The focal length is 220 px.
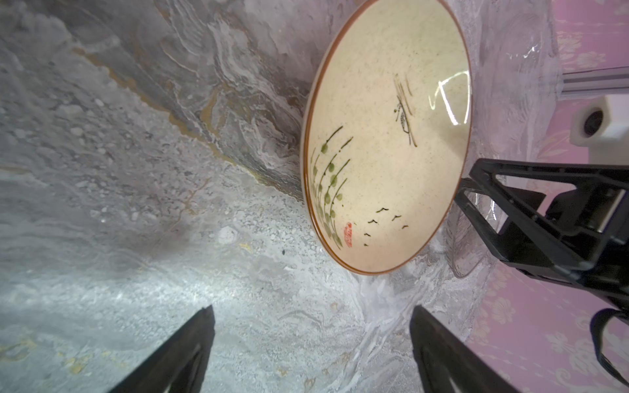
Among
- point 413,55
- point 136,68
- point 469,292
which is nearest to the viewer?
point 136,68

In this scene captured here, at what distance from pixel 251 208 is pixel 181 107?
6.1 cm

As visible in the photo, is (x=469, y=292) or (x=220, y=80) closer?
(x=220, y=80)

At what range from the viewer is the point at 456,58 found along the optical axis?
0.172 m

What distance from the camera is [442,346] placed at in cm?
7.2

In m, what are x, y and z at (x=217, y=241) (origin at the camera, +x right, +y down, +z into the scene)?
(-0.054, 0.026, 0.127)

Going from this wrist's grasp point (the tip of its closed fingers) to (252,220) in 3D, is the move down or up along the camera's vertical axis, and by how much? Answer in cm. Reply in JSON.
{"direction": "up", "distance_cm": 3.4}

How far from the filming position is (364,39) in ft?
0.438

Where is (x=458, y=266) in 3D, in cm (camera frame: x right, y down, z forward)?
(22.6, 10.6, 34.1)

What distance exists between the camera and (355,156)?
0.547ft

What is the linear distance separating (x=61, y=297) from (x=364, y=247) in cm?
17.1

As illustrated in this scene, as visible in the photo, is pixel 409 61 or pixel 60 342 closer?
pixel 60 342

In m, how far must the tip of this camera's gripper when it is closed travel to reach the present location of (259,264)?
0.062

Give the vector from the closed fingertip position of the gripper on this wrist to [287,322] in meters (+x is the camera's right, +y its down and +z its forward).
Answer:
(-0.019, 0.044, 0.076)

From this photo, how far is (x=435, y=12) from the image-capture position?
14.4 cm

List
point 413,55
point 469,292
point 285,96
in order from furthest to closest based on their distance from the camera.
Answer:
point 469,292, point 413,55, point 285,96

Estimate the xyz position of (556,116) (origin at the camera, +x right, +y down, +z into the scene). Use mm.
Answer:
(549, -160, 494)

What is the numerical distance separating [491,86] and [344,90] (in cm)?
24.9

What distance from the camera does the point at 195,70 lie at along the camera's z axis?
0.104 metres

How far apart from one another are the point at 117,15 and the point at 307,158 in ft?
0.300

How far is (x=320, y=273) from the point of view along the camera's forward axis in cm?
18.1

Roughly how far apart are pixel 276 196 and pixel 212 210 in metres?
0.039

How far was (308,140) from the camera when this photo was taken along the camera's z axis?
0.351 feet

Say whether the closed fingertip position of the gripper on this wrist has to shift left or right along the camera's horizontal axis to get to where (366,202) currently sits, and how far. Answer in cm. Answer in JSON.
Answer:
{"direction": "right", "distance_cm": 4.5}

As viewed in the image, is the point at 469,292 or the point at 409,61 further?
the point at 469,292

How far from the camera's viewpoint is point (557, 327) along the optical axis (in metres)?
0.427

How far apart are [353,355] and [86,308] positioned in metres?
0.229
